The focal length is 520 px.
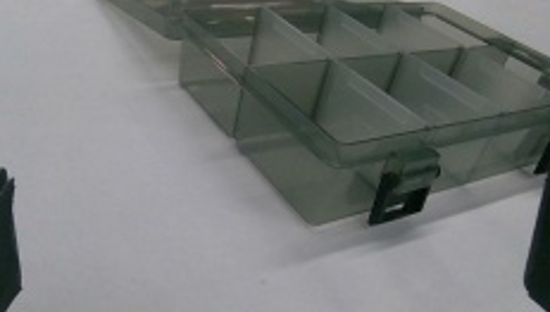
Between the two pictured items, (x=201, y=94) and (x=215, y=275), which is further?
(x=201, y=94)

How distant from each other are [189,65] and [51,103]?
73 mm

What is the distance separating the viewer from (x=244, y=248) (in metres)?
0.195

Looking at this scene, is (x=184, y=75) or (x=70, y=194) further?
(x=184, y=75)

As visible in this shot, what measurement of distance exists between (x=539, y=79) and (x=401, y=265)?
0.179 meters

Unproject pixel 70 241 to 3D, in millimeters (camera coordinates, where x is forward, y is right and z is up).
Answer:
(177, -74, -31)

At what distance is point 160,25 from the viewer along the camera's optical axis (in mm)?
283

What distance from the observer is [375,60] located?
26.9cm

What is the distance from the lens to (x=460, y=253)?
0.222 metres

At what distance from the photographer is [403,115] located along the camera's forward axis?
8.77 inches

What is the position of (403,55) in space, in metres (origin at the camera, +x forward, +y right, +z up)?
(0.279, 0.065, 0.051)

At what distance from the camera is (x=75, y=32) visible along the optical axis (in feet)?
1.030

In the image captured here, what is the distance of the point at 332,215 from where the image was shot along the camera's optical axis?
0.212m

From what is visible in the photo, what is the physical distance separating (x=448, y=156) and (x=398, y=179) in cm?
4.1

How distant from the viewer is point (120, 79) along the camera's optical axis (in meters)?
0.277

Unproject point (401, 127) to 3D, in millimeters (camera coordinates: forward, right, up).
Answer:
(224, 52, 12)

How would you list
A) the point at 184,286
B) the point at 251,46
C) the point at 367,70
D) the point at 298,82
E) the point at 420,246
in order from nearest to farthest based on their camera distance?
the point at 184,286, the point at 420,246, the point at 298,82, the point at 367,70, the point at 251,46

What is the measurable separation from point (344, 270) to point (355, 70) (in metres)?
0.109

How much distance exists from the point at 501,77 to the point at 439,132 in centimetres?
10.1

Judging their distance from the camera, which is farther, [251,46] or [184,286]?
[251,46]

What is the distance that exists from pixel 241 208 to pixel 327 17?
0.155 m

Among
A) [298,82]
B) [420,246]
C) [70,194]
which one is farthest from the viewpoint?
[298,82]

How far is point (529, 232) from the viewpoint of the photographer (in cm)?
24.6
